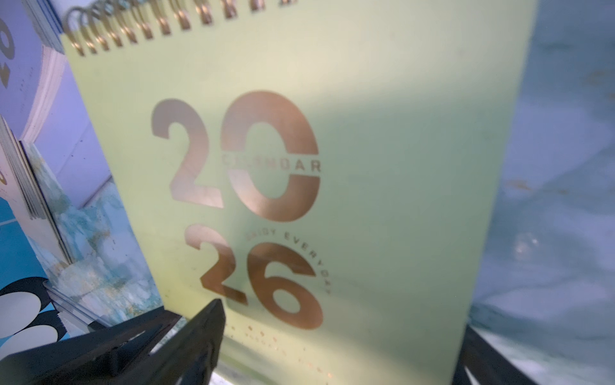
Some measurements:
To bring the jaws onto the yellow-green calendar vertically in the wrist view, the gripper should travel 74 millimetres up.
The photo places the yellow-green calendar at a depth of 61 millimetres.
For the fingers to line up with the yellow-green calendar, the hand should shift 5 millimetres to the left.
